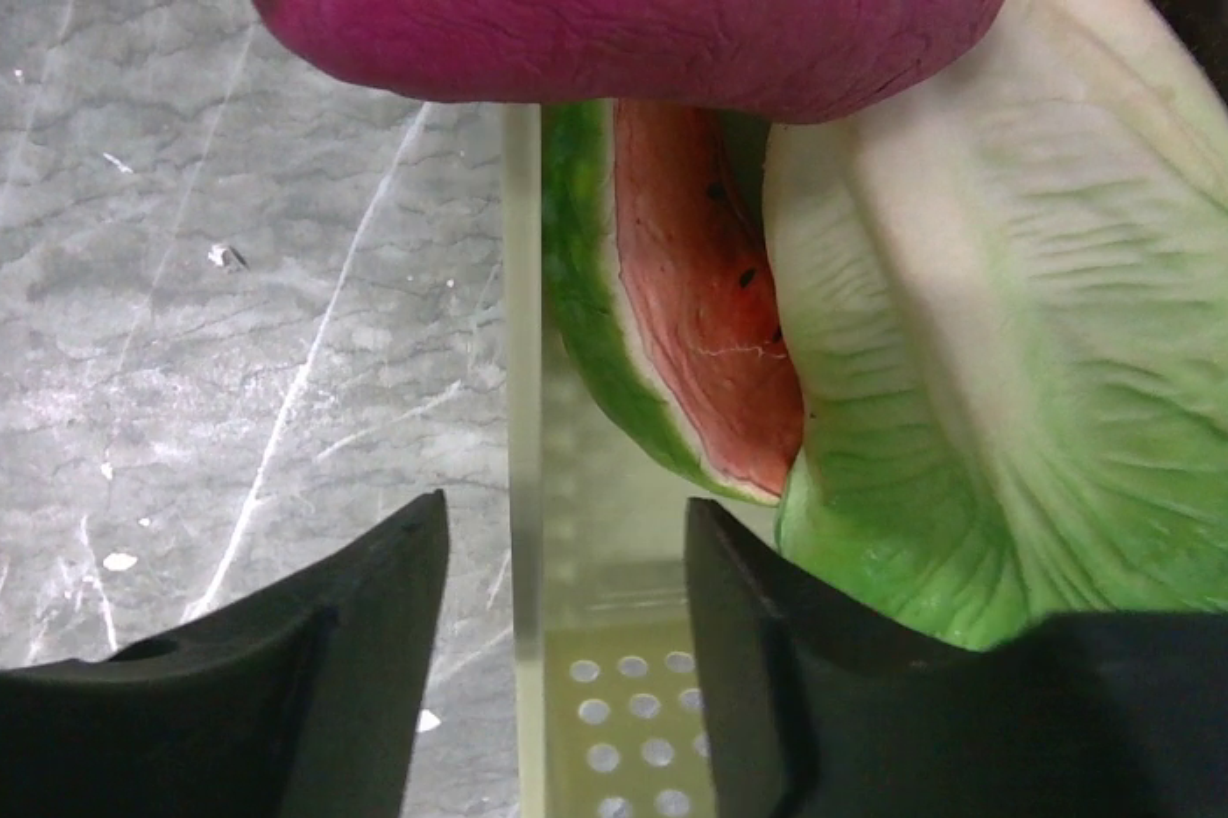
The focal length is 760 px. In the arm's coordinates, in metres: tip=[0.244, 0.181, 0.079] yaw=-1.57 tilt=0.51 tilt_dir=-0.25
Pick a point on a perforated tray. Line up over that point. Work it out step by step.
Perforated tray: at (617, 783)
Spot straight below the gripper: (544, 393)
Gap right in the image ~ 0.012 m
Gap up in the image ~ -0.083 m
Image right, in the arm's axes = (cos(yaw), sin(yaw)) = (cos(-1.57), sin(-1.57)) = (0.001, -1.000)
Image up, in the arm's axes = (-sin(yaw), cos(yaw)) = (1.000, 0.001)
Move = gap right * image right + gap up * image up = 0.012 * (0.001, -1.000) + (-0.083) * (1.000, 0.001) = (-0.083, -0.012) m
Target = tip + move = (0.244, 0.181) + (-0.083, -0.012) = (0.161, 0.169) m
Length of the move = sqrt((-0.083)**2 + (-0.012)**2) = 0.084 m
Lined up already (within 0.02 m)? 0.084 >= 0.02, so no
